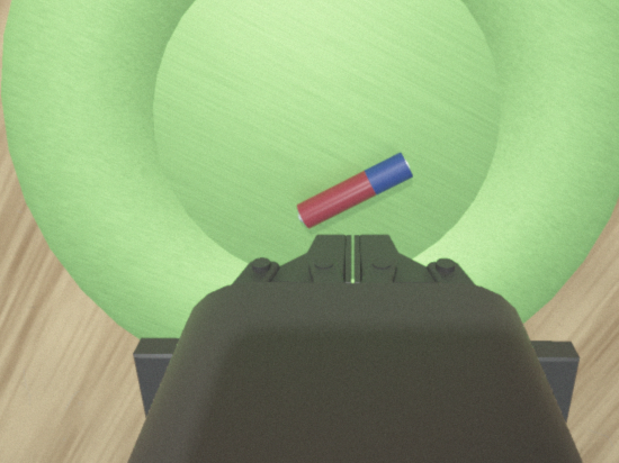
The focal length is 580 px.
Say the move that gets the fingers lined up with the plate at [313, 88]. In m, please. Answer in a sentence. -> To center the plate on the tool axis, the gripper moves 0.015 m to the left and 0.034 m up.
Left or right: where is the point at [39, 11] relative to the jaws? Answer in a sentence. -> To bring the tool in line with the point at [39, 11], nudge it left.
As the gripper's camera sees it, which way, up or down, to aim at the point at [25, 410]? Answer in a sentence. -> In the wrist camera frame, the gripper points at the point at [25, 410] by going down.
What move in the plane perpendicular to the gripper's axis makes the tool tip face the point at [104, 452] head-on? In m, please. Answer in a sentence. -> The horizontal and vertical correction to target the point at [104, 452] is 0.110 m to the left and 0.130 m down.
